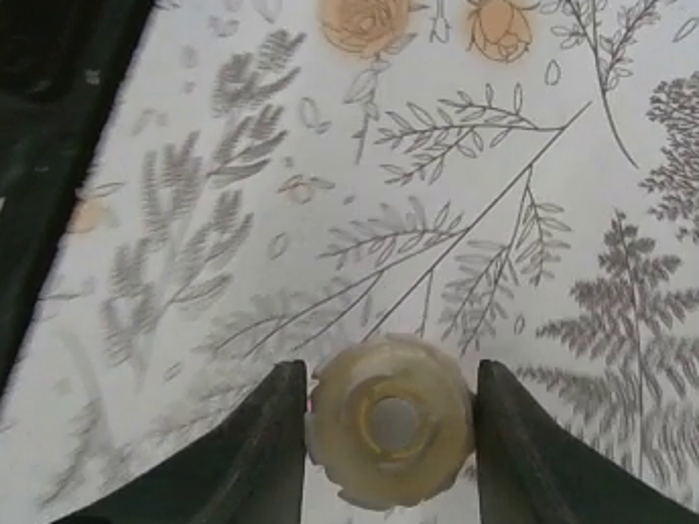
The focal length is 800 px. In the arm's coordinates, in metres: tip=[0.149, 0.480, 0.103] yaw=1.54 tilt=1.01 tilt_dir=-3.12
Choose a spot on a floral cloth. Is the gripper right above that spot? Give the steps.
Floral cloth: at (632, 92)
Where the gripper would land: (393, 381)
Gap right in the picture ≈ 0.061 m
Gap up in the picture ≈ 0.082 m
Picture right, in the arm's axes = (cos(yaw), sin(yaw)) = (cos(1.54), sin(1.54)) = (0.031, 1.000)
Picture up, in the arm's axes = (-sin(yaw), cos(yaw)) = (-1.000, 0.031)
Move = gap right * picture right + gap up * picture up = 0.061 * (0.031, 1.000) + 0.082 * (-1.000, 0.031) = (-0.080, 0.064) m
New position = tip + move = (0.149, 0.480) + (-0.080, 0.064) = (0.069, 0.544) m
Distance to move = sqrt((-0.080)^2 + 0.064^2) = 0.102 m
Lined up (within 0.02 m)? 0.102 >= 0.02, so no
